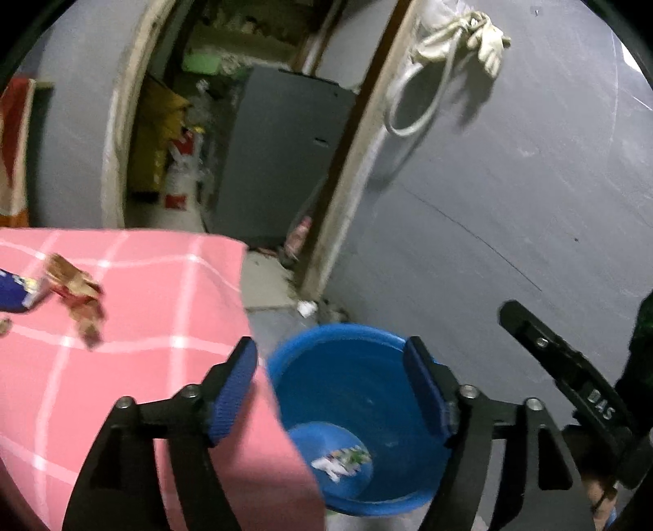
(1) depth from camera for the pink checked tablecloth seen at [143, 311]
Use metres. Tell me briefly.
Solution: Depth: 0.157 meters.
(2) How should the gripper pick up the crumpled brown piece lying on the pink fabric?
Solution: Close the jaws gently around the crumpled piece and lift it straight up, so the fabric isn't pinched or dragged along.
(3) which of the blue plastic bucket seen at [367, 376] and the spot at [501, 303] does the camera see from farther away
Tell me briefly.
Solution: The spot at [501, 303] sits farther back.
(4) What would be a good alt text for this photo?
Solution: A gripper's two jaws reach toward a container on the floor beside a covered surface, with an open doorway behind.
(5) Based on this photo, what's the distance between the spot at [345, 479] and the pink checked tablecloth seen at [143, 311], in metres? Tell me briefly.
Solution: Roughly 0.450 meters in a straight line.
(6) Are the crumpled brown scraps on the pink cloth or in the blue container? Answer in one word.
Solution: Cloth
